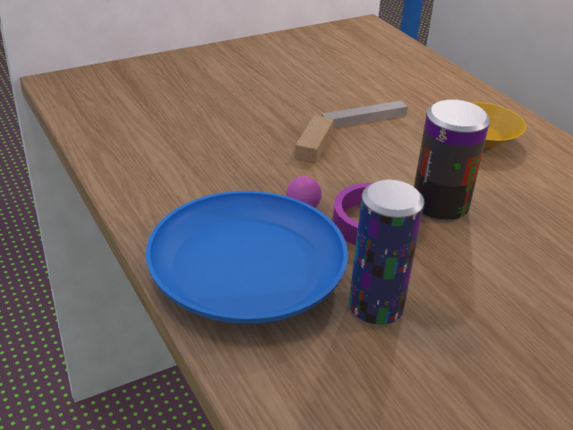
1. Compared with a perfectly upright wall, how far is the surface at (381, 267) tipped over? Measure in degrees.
Approximately 0°.
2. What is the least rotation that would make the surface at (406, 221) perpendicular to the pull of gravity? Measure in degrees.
Approximately 90°.
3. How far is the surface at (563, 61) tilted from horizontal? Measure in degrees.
Approximately 90°.
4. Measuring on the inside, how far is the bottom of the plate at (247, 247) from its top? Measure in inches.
Approximately 0.8 in.
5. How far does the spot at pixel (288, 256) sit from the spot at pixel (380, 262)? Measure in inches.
Approximately 5.5 in.
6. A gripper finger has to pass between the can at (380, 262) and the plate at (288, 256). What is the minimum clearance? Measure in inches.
Approximately 0.4 in.
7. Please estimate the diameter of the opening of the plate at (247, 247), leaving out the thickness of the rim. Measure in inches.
Approximately 7.5 in.
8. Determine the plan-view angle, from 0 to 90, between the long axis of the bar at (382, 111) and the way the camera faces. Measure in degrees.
Approximately 66°.
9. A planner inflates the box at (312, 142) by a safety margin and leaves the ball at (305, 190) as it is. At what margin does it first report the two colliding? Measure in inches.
Approximately 3.1 in.
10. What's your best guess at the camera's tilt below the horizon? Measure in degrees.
Approximately 36°.
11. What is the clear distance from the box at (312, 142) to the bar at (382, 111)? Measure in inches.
Approximately 0.2 in.
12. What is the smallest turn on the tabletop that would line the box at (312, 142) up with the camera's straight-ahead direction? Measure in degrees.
Approximately 16°.
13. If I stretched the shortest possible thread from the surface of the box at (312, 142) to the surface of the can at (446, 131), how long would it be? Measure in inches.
Approximately 5.1 in.
